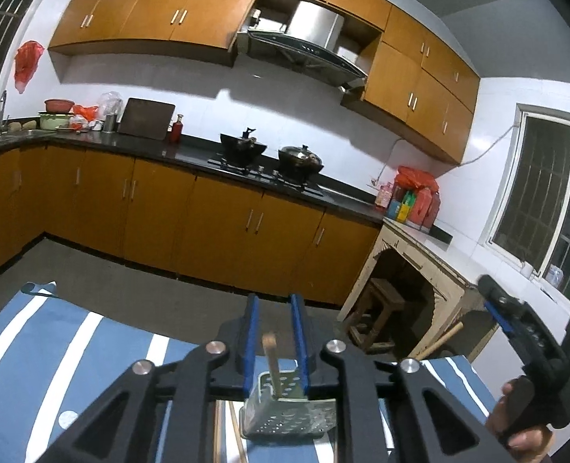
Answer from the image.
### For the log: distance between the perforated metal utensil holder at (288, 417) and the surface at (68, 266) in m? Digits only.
1.60

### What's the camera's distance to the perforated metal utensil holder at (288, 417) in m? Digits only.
0.21

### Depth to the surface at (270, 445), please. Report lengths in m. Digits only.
0.24

